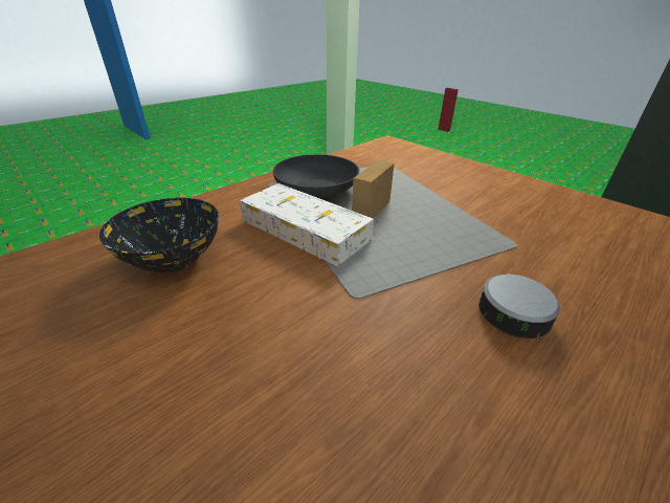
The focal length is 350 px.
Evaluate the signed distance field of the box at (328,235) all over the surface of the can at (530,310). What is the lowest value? 19 cm.
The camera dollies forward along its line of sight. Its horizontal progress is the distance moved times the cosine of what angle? 35°.
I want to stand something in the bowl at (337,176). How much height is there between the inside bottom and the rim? 4 cm.
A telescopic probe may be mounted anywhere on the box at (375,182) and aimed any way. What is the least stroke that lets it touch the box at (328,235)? 3 cm.
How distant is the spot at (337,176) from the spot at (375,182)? 19 cm.
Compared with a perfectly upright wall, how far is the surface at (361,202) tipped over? 0°.
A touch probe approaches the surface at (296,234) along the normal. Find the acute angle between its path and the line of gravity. 90°.
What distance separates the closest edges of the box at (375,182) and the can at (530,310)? 23 cm.
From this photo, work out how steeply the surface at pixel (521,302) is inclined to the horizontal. 0°.
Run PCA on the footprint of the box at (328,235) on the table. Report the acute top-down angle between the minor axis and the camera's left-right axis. 53°.
